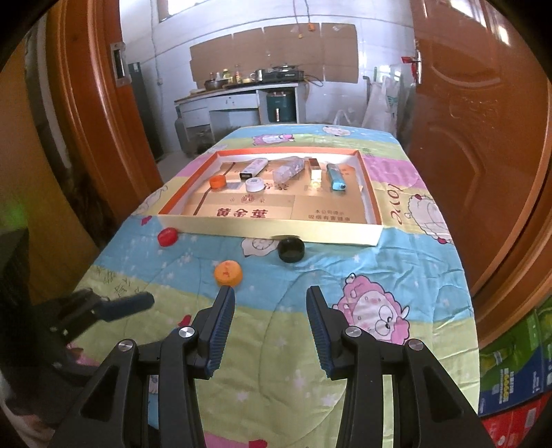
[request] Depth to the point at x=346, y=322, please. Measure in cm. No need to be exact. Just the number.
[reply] 9
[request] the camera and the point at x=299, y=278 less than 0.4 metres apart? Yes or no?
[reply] Yes.
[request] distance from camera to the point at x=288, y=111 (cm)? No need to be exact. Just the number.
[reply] 160
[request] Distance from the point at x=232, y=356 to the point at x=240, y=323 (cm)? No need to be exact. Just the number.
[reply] 3
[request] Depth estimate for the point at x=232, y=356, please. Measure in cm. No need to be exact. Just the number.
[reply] 16
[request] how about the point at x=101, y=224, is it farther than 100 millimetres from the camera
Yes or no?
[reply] Yes.
